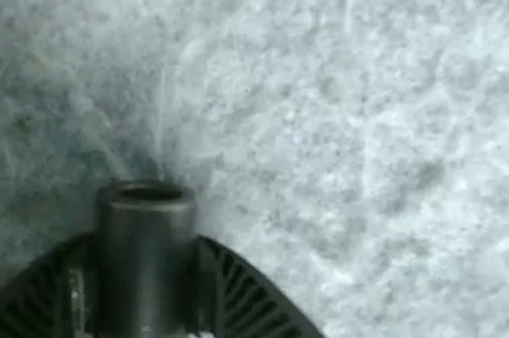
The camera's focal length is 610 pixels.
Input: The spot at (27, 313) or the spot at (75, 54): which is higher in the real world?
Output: It's the spot at (27, 313).
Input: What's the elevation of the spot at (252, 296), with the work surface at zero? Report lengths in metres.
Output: It's 0.02 m up.
